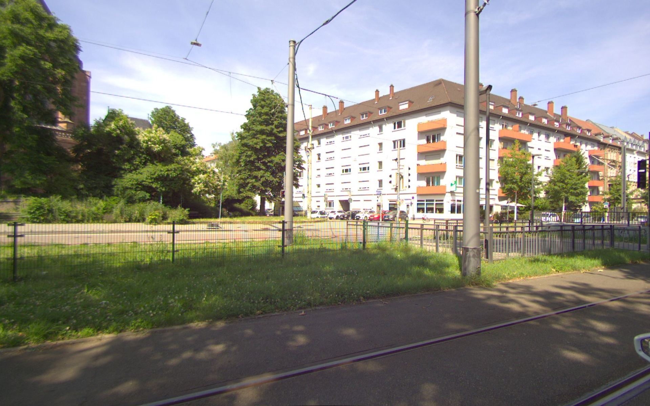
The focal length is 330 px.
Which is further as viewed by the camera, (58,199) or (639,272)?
(58,199)

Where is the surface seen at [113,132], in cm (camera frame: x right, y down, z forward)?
(-1855, -611, 2897)

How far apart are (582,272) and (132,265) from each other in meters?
10.2

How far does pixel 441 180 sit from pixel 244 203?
2848cm

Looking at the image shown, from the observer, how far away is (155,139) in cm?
2860

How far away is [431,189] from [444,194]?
72.8 inches

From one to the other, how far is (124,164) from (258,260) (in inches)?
1110

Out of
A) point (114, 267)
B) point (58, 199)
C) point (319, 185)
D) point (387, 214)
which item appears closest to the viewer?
point (114, 267)

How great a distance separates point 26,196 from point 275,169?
23819mm

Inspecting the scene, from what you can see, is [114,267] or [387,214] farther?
[387,214]

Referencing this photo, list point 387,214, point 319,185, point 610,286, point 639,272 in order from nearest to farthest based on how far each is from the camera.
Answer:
point 610,286
point 639,272
point 387,214
point 319,185

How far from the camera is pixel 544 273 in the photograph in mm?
7539

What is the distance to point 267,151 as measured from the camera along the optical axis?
136 ft

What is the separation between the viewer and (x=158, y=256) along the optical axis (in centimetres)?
799

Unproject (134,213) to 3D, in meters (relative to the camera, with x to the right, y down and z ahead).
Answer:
(-16.11, 0.64, 27.85)

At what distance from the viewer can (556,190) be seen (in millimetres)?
42371

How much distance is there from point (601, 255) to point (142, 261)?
486 inches

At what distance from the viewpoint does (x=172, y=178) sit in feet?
97.3

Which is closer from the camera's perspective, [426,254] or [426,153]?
[426,254]

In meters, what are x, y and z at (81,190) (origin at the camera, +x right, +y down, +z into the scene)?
(-22.10, -1.28, 29.93)

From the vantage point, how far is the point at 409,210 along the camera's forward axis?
49227 mm

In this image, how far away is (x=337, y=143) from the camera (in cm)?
6063

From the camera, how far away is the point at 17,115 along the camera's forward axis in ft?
80.1
